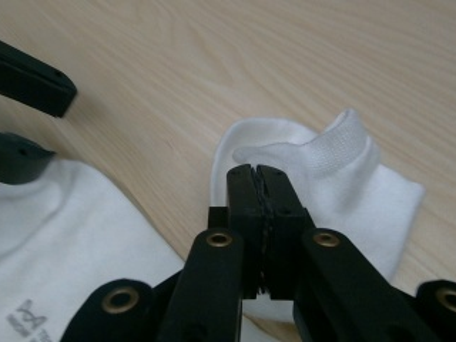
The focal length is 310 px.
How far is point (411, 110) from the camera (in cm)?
19.0
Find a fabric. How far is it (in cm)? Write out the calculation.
Position in the image: (359, 198)
Edges: (225, 133), (414, 213)
Span in pixels = sqrt((414 - 225)**2 + (213 - 133)**2) = 205 px
Real span ~ 10.5 cm
Distance from the camera = focal length * real span / span in pixels = 310 * 10.5 / 205 = 15.9 cm
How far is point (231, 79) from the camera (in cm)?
20.1
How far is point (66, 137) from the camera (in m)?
0.177
